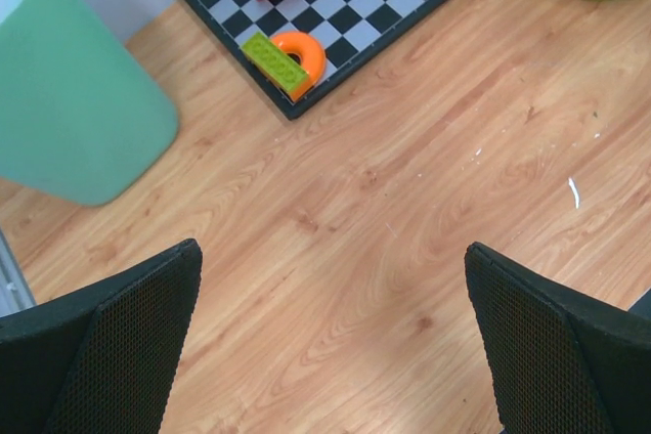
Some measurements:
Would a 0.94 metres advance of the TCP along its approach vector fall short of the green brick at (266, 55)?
No

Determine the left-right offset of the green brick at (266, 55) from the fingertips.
88 millimetres left

